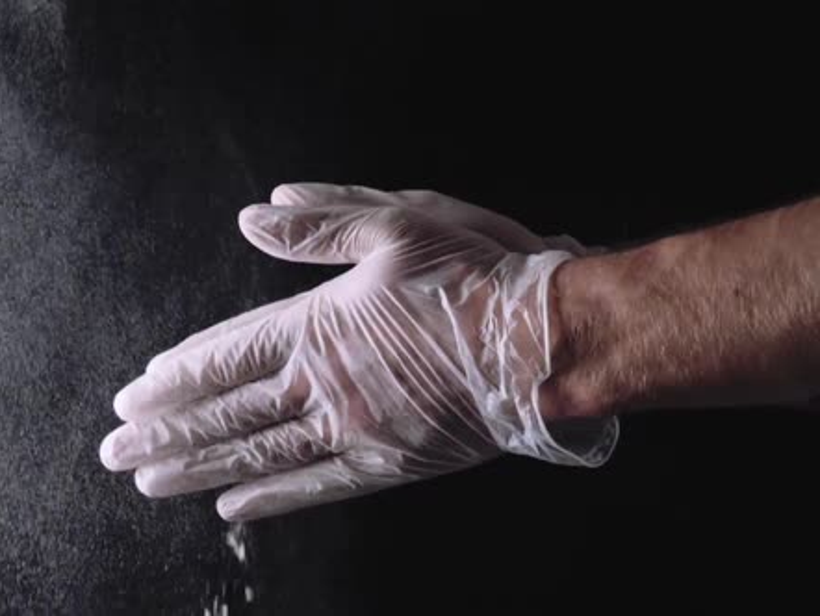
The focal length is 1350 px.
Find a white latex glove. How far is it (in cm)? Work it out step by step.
Position in the image: (360, 359)
Edge pixels: (104, 455), (579, 247)
Apparent size = sqrt((579 - 104)^2 + (455 - 247)^2) = 519 px
True size ≈ 21.5 cm
Depth = focal length * true size / apparent size = 1350 * 21.5 / 519 = 55.9 cm
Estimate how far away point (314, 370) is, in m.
0.556
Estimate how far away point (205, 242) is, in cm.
67.3
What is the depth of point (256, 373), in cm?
57.1
